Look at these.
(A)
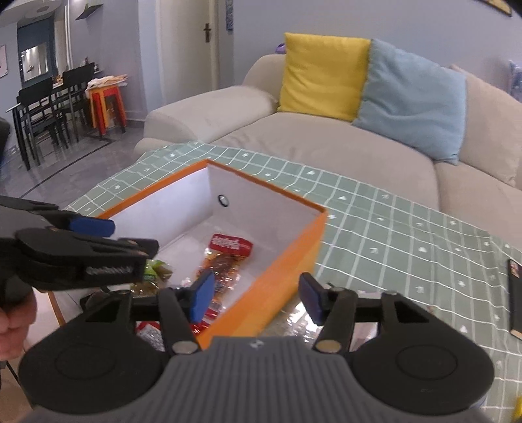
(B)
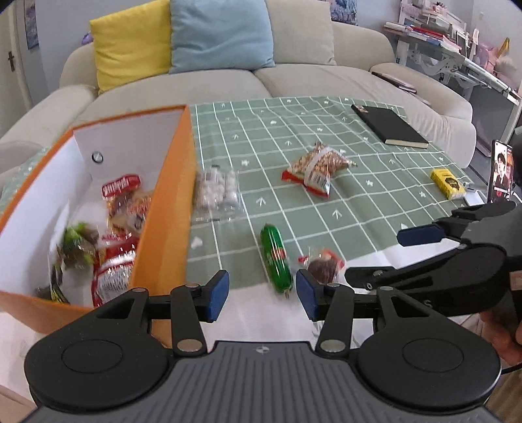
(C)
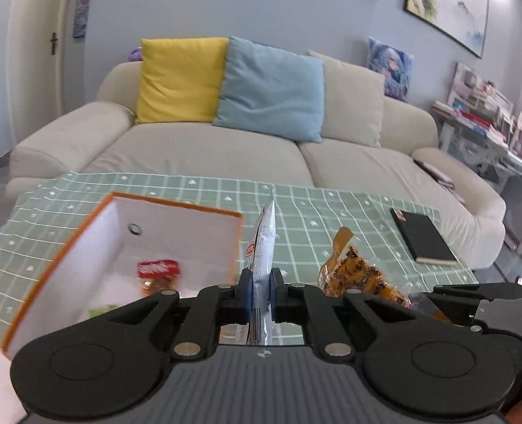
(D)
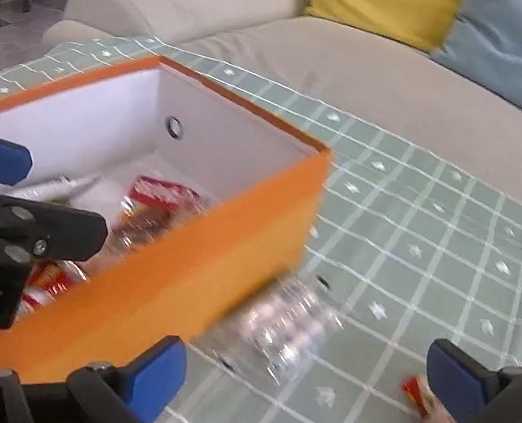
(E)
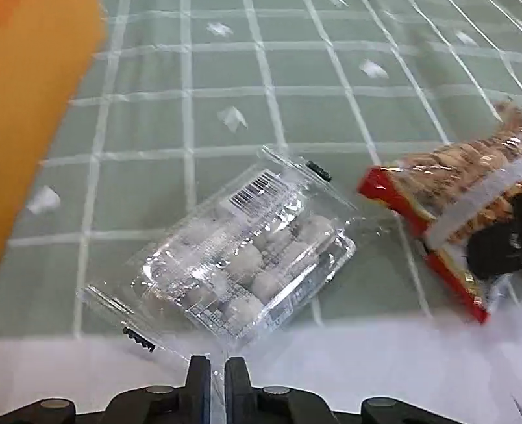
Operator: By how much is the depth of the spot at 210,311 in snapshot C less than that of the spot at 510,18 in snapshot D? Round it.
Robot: 70 centimeters
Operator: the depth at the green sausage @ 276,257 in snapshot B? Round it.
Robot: 25 centimeters
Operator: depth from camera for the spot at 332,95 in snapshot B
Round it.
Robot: 67 centimeters
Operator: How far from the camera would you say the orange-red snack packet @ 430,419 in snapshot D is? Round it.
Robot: 27 centimeters
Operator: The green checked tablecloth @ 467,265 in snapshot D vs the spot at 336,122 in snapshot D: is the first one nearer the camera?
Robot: Yes
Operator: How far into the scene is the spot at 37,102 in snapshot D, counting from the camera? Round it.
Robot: 34 centimeters
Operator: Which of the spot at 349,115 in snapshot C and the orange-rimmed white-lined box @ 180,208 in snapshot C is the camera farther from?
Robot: The spot at 349,115 in snapshot C
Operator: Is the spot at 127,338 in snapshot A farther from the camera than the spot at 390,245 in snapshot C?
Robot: No
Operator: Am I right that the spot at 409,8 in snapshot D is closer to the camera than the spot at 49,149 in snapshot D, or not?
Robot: No
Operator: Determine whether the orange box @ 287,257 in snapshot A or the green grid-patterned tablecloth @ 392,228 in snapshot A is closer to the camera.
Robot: The orange box
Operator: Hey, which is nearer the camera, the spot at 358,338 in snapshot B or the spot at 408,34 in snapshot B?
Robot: The spot at 358,338 in snapshot B
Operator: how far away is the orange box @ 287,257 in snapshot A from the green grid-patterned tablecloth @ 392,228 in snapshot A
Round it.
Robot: 30 centimeters
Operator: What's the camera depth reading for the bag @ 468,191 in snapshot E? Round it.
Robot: 18 centimeters
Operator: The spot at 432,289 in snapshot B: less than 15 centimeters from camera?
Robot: Yes
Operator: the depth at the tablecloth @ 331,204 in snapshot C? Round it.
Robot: 64 centimeters
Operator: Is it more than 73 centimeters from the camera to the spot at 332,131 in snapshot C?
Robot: Yes
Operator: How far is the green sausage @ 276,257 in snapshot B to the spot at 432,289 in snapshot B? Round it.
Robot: 17 centimeters
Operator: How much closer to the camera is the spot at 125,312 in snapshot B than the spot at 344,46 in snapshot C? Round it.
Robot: 106 centimeters
